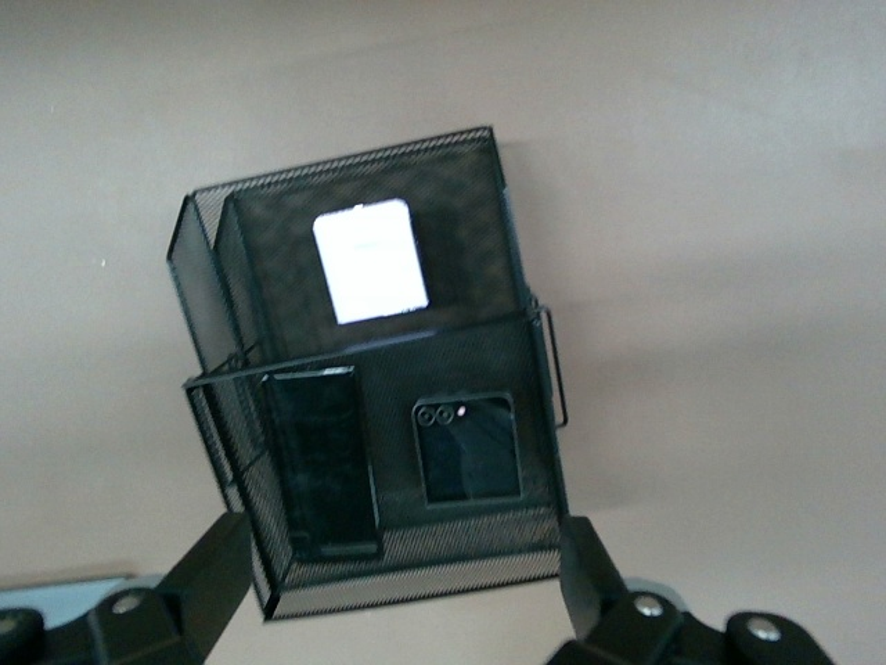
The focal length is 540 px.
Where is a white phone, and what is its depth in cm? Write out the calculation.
Location: (370, 259)
Edges: (357, 204), (381, 316)
Size in pixels = sqrt((381 - 357)**2 + (316 - 204)**2) = 115 px
Physical size ~ 10.5 cm
Depth = focal length * physical size / size in pixels = 540 * 10.5 / 115 = 49.3 cm
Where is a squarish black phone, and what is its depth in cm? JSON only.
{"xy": [468, 445], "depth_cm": 38.4}
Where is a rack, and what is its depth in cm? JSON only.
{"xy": [222, 207], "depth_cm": 46.2}
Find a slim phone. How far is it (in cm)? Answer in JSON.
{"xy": [319, 462], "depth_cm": 45.0}
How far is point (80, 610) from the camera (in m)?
0.59
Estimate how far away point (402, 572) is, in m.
0.43
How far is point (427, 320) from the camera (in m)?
0.51
